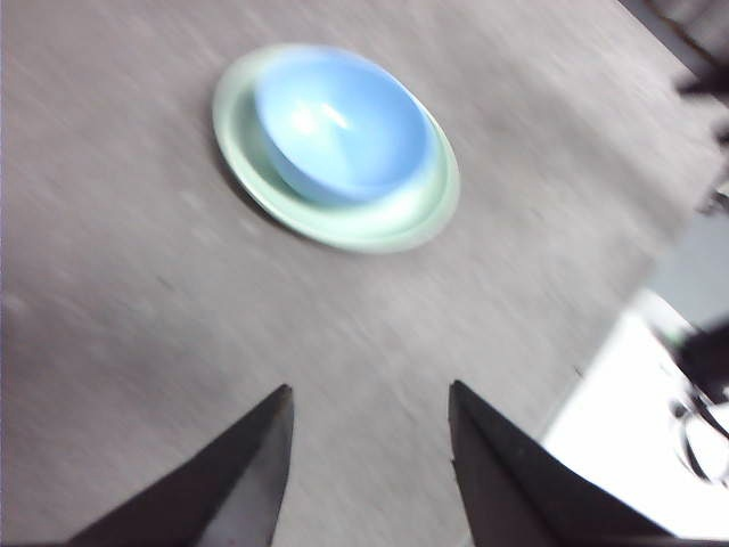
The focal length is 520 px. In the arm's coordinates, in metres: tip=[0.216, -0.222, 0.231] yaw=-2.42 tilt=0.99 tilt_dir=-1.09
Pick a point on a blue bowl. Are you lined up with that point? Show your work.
Blue bowl: at (342, 125)
Where the gripper would land if lowered vertically: (247, 530)
Offset right in the image ~ 0.038 m
Offset up in the image ~ 0.321 m
Image right, in the arm's axes = (cos(yaw), sin(yaw)) = (cos(-2.42), sin(-2.42)) = (-0.751, -0.661)
Image up, in the arm's axes = (-sin(yaw), cos(yaw)) = (0.661, -0.751)
Move = offset right * image right + offset up * image up = 0.038 * (-0.751, -0.661) + 0.321 * (0.661, -0.751) = (0.184, -0.266) m
Target = tip + move = (0.216, -0.222) + (0.184, -0.266) = (0.400, -0.488) m
Length of the move = sqrt(0.184**2 + (-0.266)**2) = 0.323 m
Lined up (within 0.02 m)? 0.323 >= 0.02, so no
